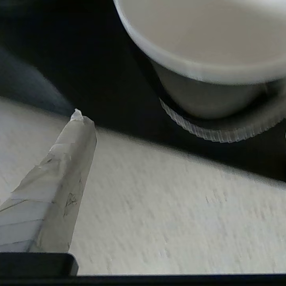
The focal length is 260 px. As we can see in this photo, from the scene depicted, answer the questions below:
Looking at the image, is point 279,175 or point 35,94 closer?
point 279,175

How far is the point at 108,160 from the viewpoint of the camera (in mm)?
194

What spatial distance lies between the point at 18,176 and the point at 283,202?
194 millimetres

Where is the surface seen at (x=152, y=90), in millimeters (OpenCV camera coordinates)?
(8, -41, 200)

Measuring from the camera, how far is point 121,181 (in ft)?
0.616

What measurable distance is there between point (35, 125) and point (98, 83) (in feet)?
0.196

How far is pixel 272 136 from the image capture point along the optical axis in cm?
17.2

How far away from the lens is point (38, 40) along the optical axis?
0.232 metres

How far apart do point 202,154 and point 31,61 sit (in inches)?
6.49

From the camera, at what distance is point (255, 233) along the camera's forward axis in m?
0.161

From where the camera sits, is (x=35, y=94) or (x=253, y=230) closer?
(x=253, y=230)

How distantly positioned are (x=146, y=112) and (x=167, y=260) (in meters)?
0.107

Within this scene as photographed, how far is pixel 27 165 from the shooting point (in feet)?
0.677

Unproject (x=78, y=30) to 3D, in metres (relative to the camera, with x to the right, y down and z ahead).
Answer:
(-0.054, -0.097, 0.226)

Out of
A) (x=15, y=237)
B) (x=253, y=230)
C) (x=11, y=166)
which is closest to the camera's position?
(x=15, y=237)

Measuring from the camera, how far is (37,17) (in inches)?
9.33

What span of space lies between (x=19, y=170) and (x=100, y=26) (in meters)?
0.136

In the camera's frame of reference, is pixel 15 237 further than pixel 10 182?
No

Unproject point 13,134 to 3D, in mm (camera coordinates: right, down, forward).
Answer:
(-102, -6, 215)

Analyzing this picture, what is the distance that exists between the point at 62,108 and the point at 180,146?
10.0cm

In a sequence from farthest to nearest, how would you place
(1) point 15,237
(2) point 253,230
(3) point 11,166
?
1. (3) point 11,166
2. (2) point 253,230
3. (1) point 15,237

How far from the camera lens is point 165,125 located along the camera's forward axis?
0.628 feet

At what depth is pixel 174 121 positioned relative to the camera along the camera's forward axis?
189 mm
